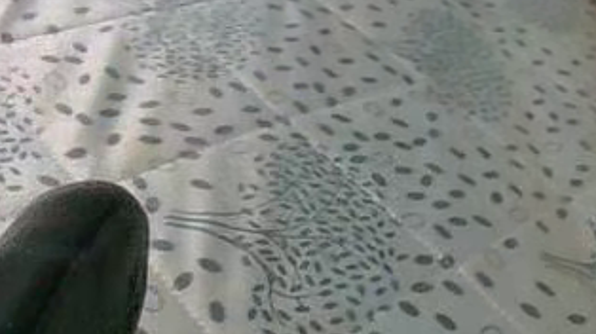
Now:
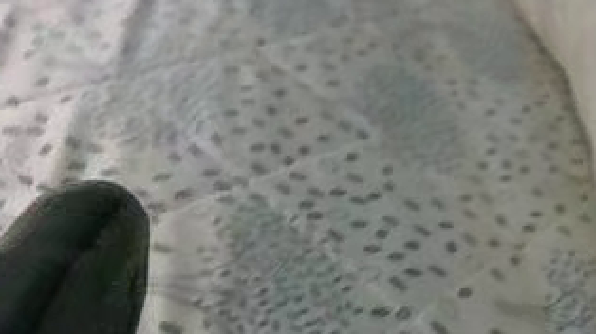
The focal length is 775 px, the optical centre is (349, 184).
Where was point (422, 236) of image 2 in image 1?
[467, 185]
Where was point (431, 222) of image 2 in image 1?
[476, 172]
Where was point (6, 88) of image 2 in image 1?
[45, 15]
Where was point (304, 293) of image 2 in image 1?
[346, 236]
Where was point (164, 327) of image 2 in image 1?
[203, 263]
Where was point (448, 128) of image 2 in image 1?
[495, 76]
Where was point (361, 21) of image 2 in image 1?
out of view
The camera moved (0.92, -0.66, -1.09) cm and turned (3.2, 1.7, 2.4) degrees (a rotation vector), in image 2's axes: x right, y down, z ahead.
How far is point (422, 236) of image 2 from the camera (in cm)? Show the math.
In image 1: (467, 185)
Lens distortion: small
Without the rotation = (467, 185) rotated by (-3.2, -1.7, -2.4) degrees = (445, 224)
Disparity in x = 445 - 422 = 23 px
Pixels from centre = 445 - 349 = 96 px
Depth = (focal length * move right - pixels from centre * move ahead) / disparity = (775 * 0.92 - 96 * (-1.09)) / 23 = (713 - (-104.64)) / 23 = 817.64 / 23 = 35.5 cm
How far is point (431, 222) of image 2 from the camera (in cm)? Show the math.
In image 1: (476, 172)
Lens distortion: small
Without the rotation = (476, 172) rotated by (-3.2, -1.7, -2.4) degrees = (453, 210)
Disparity in x = 453 - 431 = 22 px
Pixels from centre = 453 - 349 = 104 px
Depth = (focal length * move right - pixels from centre * move ahead) / disparity = (775 * 0.92 - 104 * (-1.09)) / 22 = (713 - (-113.36)) / 22 = 826.36 / 22 = 37.6 cm
